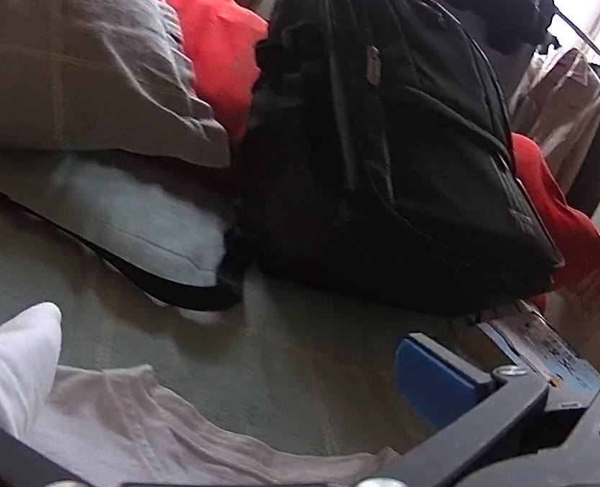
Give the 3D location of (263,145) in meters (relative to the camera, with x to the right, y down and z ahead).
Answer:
(-0.031, -0.083, 0.447)

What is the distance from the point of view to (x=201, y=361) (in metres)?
0.331

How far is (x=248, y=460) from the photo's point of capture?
0.281m

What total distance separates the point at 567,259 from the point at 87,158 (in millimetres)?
721

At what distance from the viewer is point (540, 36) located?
61.05 inches

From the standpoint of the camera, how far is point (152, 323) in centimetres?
33.3

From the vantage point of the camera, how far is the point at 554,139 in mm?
1673

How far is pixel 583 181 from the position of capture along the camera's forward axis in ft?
5.642

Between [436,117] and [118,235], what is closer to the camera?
[118,235]

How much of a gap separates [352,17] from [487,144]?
0.181 m

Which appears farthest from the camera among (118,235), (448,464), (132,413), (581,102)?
(581,102)

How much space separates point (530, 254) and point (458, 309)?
116mm

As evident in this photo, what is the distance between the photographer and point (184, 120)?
42.9cm

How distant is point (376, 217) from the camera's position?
0.391 meters

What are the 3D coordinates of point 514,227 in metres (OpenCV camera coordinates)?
(0.197, -0.013, 0.463)

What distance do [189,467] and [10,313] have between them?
0.132 meters

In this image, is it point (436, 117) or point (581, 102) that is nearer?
point (436, 117)

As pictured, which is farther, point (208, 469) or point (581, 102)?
point (581, 102)

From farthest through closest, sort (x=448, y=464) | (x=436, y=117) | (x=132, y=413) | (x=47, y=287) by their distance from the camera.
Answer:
(x=436, y=117) → (x=47, y=287) → (x=132, y=413) → (x=448, y=464)

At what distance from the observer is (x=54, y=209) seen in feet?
1.208

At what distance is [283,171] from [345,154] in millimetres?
54

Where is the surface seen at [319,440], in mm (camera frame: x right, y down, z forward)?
(15, 126, 327)

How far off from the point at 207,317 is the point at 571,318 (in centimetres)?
190.6
